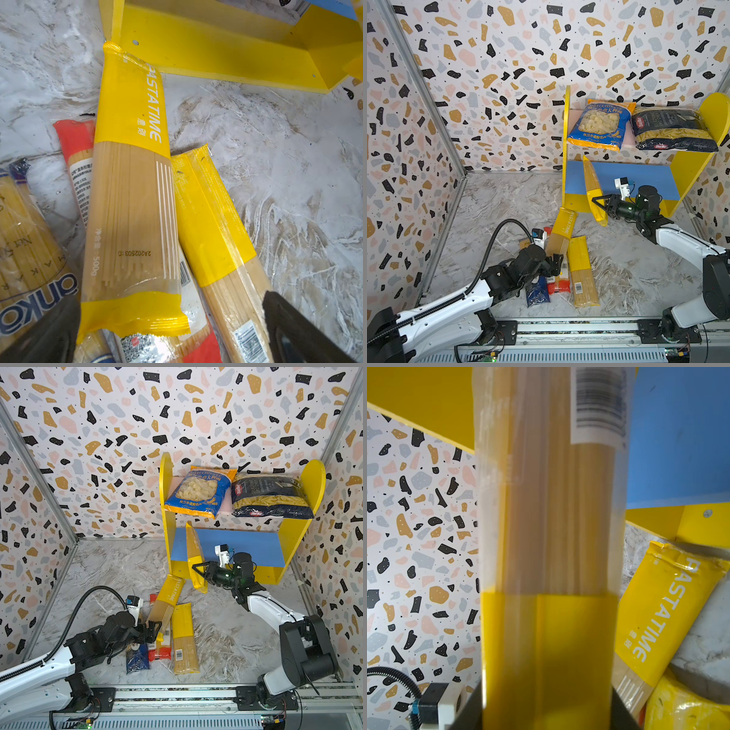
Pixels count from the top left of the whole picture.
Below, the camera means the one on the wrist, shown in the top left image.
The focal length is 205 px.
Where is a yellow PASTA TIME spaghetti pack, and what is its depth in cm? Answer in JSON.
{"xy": [131, 188], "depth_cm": 18.6}
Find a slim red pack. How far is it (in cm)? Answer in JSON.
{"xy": [74, 138], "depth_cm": 21.1}
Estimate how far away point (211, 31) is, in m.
0.40
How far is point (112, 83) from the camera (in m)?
0.23
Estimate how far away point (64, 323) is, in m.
0.08
